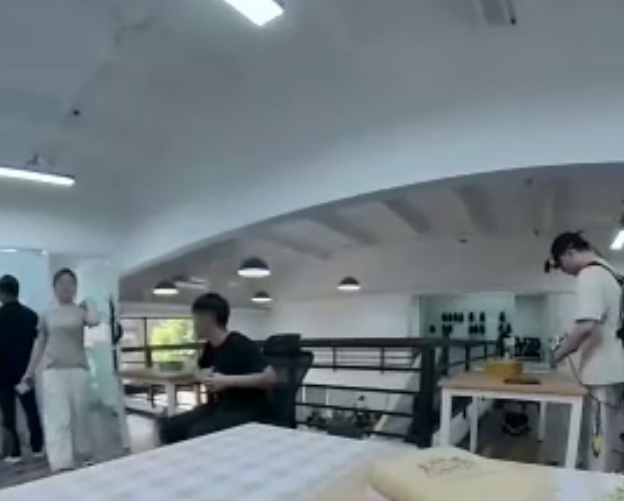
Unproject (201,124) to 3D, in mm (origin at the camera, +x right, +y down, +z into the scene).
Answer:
(-1349, -1608, 4577)

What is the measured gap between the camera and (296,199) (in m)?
3.521

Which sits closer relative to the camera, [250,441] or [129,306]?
[250,441]

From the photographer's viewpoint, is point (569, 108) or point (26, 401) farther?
point (26, 401)

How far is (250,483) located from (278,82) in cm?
404.2

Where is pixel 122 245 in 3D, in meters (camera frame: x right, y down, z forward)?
(-2.968, -0.224, 5.470)

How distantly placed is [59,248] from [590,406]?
6.222 m

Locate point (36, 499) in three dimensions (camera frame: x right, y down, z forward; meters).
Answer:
(-0.450, 0.336, 0.378)

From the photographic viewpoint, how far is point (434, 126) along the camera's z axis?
287.8 cm

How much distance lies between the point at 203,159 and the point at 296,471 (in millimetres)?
4409

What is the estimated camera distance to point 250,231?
399.5 cm

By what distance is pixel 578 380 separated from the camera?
66.49 inches

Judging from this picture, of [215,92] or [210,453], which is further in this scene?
[215,92]

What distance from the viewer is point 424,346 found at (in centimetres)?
249.9

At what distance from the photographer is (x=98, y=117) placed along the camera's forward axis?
4285 mm

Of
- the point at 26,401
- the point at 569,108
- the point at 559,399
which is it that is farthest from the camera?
the point at 26,401

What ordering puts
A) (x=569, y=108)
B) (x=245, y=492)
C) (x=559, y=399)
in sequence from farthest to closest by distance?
(x=569, y=108), (x=559, y=399), (x=245, y=492)

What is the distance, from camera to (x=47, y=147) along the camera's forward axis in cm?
460.1

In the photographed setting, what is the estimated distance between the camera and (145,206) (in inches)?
202.70

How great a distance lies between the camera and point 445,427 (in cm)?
172.4

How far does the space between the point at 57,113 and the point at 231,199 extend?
8.128ft

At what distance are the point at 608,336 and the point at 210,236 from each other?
153.11 inches

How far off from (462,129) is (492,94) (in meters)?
0.373
